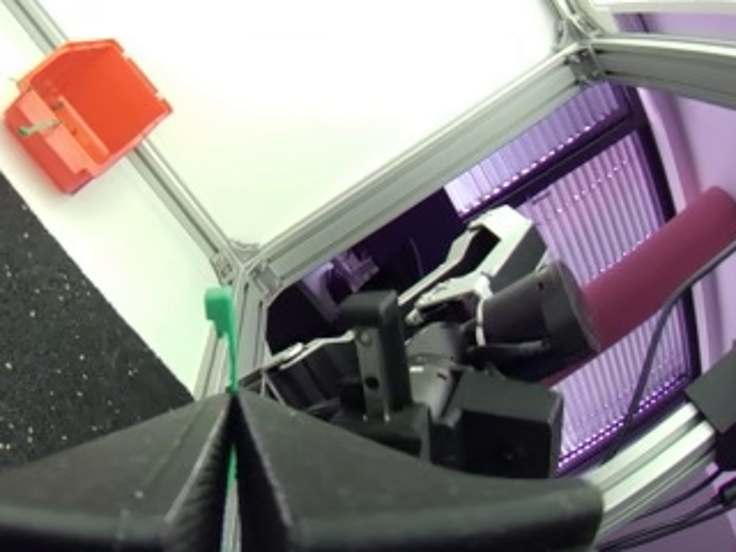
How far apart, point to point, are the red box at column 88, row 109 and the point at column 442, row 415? About 0.67 m.
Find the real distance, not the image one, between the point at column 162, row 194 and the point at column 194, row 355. About 0.32 m.
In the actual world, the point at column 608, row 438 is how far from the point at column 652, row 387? About 0.52 m.
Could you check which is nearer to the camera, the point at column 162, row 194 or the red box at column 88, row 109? The red box at column 88, row 109.
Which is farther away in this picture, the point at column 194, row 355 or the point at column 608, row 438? The point at column 608, row 438.
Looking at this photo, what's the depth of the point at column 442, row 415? About 0.23 m.
